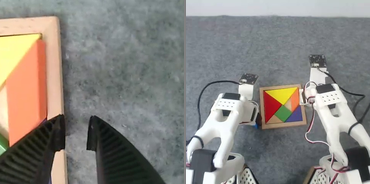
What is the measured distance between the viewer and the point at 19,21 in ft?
0.451

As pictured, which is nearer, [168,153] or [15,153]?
[15,153]

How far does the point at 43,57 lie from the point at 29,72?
13 mm

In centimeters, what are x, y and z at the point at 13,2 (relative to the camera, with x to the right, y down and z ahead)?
(-5.2, -5.9, 14.5)

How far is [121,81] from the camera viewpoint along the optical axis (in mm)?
153

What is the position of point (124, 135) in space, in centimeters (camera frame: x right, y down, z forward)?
(2.3, 3.0, 15.9)

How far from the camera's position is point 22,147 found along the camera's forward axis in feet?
0.324

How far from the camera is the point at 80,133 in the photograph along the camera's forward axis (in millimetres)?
159

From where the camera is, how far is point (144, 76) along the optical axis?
0.152 meters

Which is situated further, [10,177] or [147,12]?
[147,12]

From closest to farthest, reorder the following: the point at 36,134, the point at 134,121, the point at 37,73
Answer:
the point at 36,134 < the point at 37,73 < the point at 134,121

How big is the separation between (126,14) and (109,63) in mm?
32

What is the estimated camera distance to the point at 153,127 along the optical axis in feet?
0.518

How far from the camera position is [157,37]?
14.7cm

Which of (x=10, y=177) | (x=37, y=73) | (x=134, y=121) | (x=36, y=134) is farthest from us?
(x=134, y=121)

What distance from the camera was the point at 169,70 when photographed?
15.1cm

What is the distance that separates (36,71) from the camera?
13.7 cm

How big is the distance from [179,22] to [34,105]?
0.105m

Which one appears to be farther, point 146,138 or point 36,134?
point 146,138

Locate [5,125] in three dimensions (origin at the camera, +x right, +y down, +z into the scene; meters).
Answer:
(-0.061, 0.024, 0.158)

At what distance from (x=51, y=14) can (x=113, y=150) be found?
0.095m

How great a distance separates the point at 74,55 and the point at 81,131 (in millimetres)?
53

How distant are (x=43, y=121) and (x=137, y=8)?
0.094m
